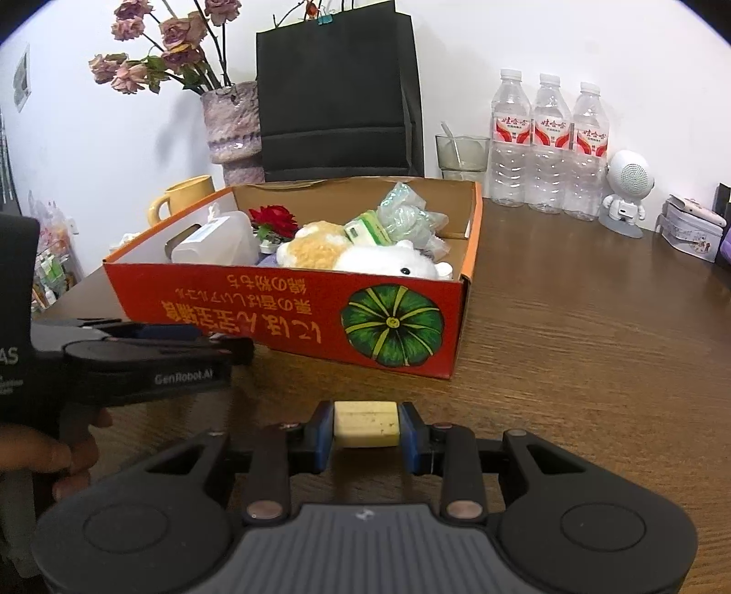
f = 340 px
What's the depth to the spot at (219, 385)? 0.157m.
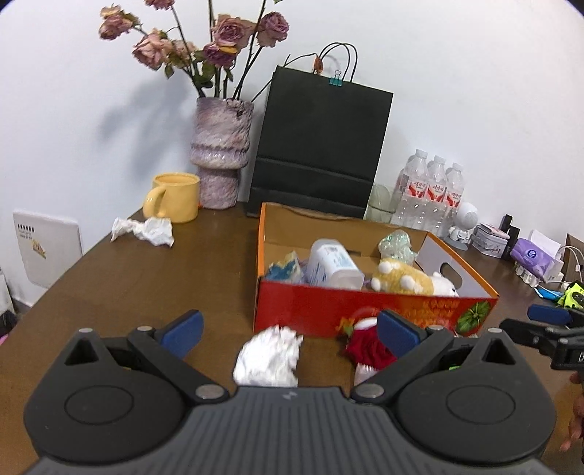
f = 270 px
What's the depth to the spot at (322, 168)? 0.552m.
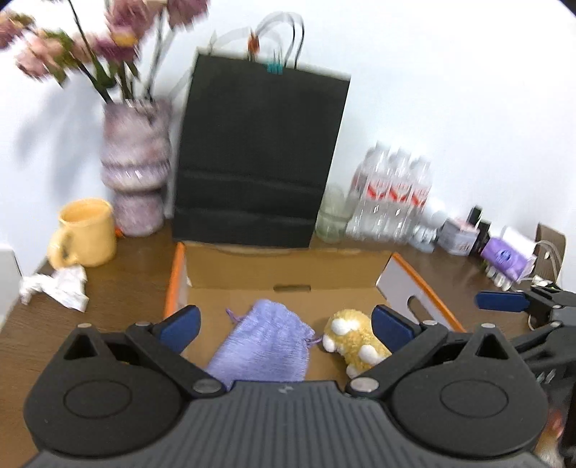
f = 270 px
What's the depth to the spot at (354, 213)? 0.586m.
